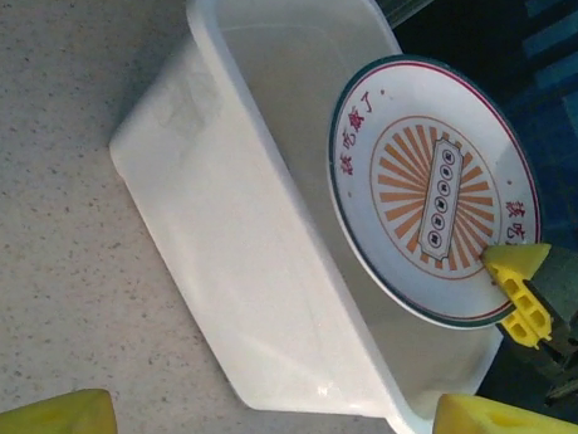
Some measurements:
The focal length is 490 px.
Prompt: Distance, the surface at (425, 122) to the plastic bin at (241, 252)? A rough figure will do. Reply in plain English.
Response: About 150 mm.

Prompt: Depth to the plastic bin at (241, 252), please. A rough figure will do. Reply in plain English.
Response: Depth: 330 mm.

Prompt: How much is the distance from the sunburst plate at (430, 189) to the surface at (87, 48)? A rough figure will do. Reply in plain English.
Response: Around 318 mm.

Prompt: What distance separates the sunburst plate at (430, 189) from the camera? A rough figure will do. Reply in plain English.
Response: 323 mm.

